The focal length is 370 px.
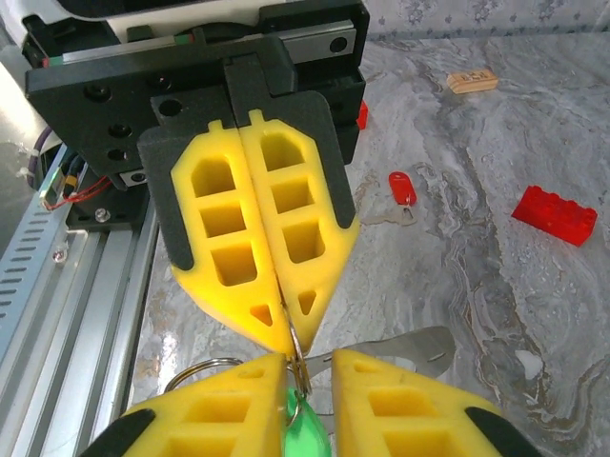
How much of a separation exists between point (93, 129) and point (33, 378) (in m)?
0.245

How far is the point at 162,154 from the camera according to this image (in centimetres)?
9.7

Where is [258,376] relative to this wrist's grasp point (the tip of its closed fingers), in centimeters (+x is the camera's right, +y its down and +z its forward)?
(-1.1, -0.4, -1.5)

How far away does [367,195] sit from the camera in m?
0.382

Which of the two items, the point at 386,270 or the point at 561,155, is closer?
the point at 386,270

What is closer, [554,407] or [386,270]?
[554,407]

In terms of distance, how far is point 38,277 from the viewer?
31.8 cm

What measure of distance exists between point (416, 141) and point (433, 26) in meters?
0.331

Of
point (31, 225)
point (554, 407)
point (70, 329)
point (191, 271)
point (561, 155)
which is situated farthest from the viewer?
point (561, 155)

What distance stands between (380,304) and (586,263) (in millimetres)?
195

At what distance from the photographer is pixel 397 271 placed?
0.324m

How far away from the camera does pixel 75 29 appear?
0.270 m

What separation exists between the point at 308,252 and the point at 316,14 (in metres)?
0.078

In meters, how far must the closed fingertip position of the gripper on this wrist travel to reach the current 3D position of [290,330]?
0.011

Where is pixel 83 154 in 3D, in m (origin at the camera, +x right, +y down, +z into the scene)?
(-0.072, -0.024, 0.120)

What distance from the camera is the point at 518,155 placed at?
1.384 feet

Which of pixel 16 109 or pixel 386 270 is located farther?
pixel 16 109

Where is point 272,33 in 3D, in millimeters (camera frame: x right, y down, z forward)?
(-11, -64, 121)

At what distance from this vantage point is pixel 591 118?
46.9 centimetres

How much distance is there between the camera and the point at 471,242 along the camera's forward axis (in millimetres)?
344

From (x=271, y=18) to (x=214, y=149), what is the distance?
52 millimetres

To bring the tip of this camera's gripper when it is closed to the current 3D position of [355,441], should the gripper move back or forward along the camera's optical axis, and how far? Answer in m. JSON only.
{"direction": "back", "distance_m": 0.037}

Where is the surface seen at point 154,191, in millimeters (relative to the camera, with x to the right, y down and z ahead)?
(-39, -10, 96)

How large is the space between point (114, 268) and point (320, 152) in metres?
0.288

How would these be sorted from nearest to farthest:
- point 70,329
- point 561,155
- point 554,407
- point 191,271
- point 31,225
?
point 191,271
point 554,407
point 70,329
point 31,225
point 561,155

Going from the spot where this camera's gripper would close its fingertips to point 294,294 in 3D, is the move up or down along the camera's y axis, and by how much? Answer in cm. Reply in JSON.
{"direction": "up", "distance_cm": 1.8}

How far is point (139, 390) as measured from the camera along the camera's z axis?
0.260m
